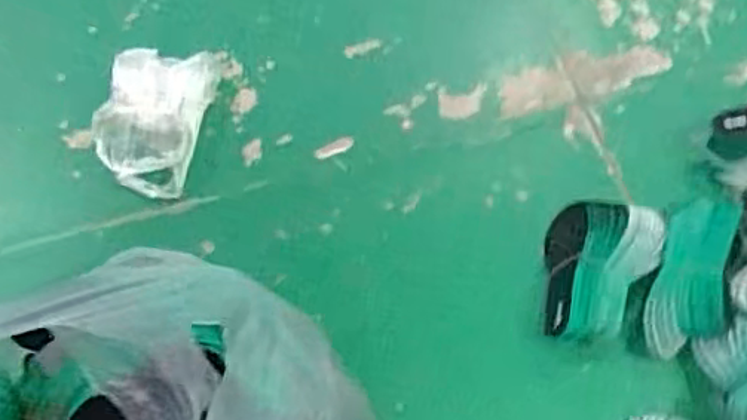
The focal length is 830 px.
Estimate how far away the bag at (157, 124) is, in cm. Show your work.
Endpoints: (202, 52), (151, 200)
Actual size: about 28.9 cm
Apparent size = sqrt((202 - 151)^2 + (200 - 52)^2) = 157 px
Depth = focal length * actual size / apparent size = 830 * 28.9 / 157 = 152.8 cm
